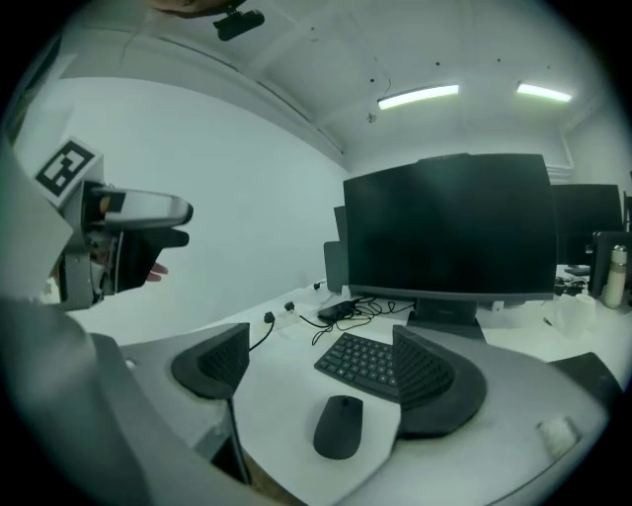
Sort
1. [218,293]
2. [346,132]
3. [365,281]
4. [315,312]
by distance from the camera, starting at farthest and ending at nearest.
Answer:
[346,132]
[218,293]
[315,312]
[365,281]

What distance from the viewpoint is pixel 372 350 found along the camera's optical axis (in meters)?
0.282

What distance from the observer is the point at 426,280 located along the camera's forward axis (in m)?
0.292

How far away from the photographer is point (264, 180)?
1.403 m

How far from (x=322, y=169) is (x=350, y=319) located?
2469 millimetres

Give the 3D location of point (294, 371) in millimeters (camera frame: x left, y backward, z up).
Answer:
(44, -265, -249)

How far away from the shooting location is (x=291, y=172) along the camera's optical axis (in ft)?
5.690

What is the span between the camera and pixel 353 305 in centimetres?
50.9

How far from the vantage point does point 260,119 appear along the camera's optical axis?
4.320ft

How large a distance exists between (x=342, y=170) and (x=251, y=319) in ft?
10.830

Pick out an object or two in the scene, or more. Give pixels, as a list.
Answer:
- mouse (338,427)

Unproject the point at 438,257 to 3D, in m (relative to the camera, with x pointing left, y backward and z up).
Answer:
(-0.269, -0.272, -0.010)

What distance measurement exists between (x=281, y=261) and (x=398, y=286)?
53.87 inches

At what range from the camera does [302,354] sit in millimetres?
317

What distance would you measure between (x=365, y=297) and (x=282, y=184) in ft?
5.050

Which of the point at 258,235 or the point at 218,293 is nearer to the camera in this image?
the point at 218,293

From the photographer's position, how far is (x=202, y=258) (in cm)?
94.3

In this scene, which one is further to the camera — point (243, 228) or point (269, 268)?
point (269, 268)
